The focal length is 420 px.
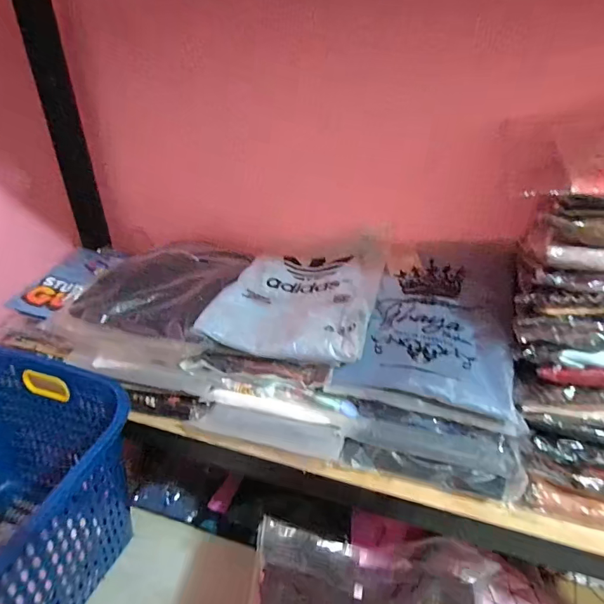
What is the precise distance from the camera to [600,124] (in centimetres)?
54.8

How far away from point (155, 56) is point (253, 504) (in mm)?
1050

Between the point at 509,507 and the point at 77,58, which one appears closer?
the point at 509,507

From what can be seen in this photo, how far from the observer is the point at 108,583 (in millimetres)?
655

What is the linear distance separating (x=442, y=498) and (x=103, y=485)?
495mm

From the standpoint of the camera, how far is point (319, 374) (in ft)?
2.087

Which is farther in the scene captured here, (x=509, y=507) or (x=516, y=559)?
(x=516, y=559)

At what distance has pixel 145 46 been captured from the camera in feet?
2.912

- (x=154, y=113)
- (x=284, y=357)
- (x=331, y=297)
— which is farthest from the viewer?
(x=154, y=113)

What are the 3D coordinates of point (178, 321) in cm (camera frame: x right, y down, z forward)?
(-19.7, 3.1, 66.9)

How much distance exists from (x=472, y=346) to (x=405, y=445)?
0.600 feet

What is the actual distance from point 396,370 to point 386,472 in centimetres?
18.4

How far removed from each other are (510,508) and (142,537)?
1.975 feet

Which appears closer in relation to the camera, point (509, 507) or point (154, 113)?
point (509, 507)

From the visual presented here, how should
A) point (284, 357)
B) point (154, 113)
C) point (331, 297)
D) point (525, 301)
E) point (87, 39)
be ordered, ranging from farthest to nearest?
1. point (154, 113)
2. point (87, 39)
3. point (331, 297)
4. point (284, 357)
5. point (525, 301)

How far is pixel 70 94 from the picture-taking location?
0.863 m

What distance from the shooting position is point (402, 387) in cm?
58.3

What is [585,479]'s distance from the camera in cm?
55.8

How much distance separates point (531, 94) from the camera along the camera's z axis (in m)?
0.713

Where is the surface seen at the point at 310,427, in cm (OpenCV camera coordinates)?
(1.4, 20.1, 67.1)

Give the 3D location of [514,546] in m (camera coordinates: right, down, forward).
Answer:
(0.524, 0.604, 1.036)

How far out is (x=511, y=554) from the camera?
1.031 m

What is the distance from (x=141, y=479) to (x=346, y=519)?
2.105ft
